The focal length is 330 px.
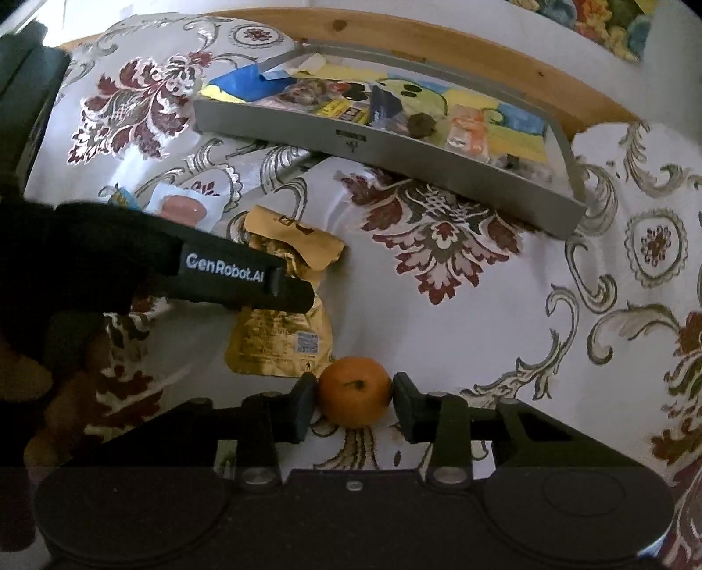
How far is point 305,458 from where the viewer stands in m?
0.14

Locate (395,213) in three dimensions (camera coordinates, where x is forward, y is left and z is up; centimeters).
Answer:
(21.3, -2.7, 6.0)

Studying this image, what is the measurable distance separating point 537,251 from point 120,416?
0.28 meters

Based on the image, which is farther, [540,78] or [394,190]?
[540,78]

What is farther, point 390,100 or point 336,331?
point 390,100

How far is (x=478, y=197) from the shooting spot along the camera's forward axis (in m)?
0.22

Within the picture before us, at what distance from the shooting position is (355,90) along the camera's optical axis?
33.6 centimetres

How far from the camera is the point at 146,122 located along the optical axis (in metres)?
0.24

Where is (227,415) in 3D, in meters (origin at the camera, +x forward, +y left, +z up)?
(0.083, 0.036, -0.032)

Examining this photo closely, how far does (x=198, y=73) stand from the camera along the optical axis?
0.27 metres

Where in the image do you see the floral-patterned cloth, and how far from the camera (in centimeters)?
(483, 316), 18.6 centimeters

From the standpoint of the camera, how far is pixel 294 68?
0.34 m

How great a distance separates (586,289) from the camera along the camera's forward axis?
0.19m

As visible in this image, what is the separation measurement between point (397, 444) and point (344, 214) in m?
0.15

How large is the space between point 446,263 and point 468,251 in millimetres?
17

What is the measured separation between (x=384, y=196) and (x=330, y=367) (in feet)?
0.46

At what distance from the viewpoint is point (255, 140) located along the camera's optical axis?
268mm

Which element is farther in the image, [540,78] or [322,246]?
[540,78]

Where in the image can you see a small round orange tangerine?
[354,390]
